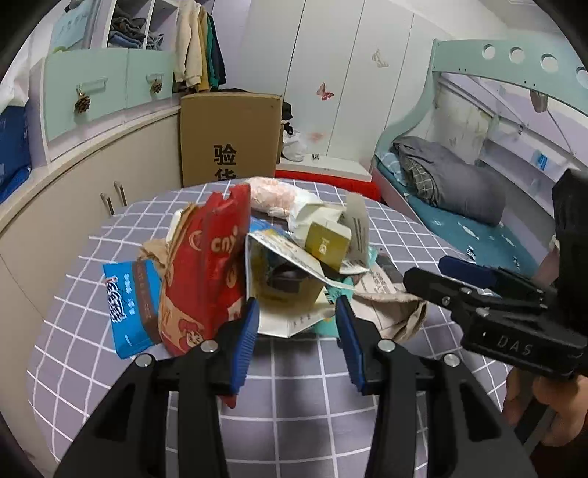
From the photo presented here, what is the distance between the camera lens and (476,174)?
111.8cm

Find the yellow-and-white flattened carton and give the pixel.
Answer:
(283, 294)

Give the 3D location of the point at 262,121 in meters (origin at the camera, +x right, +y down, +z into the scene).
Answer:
(-0.140, -0.514, 0.829)

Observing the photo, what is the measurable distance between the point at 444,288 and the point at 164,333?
0.565 ft

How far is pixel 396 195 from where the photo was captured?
1.32 metres

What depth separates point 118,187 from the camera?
490 millimetres

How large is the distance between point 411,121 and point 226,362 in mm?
1937

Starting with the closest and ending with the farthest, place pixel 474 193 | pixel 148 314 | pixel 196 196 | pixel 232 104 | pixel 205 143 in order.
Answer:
pixel 148 314
pixel 196 196
pixel 232 104
pixel 205 143
pixel 474 193

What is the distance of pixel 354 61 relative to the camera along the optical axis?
115.7cm

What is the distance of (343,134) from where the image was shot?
5.028ft

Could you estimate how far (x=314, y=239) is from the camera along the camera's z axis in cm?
18.5

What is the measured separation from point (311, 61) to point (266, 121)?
2.758 ft

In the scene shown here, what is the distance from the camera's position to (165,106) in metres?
0.78

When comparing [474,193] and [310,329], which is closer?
[310,329]

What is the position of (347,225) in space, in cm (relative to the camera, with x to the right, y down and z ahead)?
(4.8, -1.9, 20.4)

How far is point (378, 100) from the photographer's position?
1.34m

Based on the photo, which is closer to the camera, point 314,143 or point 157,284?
point 157,284

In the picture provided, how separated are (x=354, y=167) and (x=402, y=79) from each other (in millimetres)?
842
